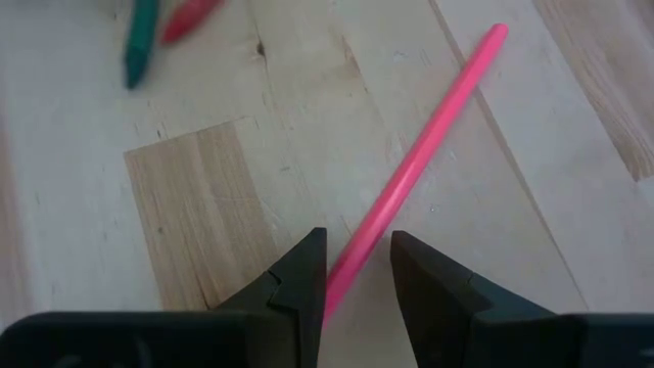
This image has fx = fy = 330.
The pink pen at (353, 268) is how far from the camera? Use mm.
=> 99 millimeters
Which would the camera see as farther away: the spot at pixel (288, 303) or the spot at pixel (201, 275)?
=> the spot at pixel (201, 275)
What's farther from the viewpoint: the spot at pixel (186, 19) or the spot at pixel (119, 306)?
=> the spot at pixel (186, 19)
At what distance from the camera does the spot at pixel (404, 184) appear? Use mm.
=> 106 millimeters
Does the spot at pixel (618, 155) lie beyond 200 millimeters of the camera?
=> no
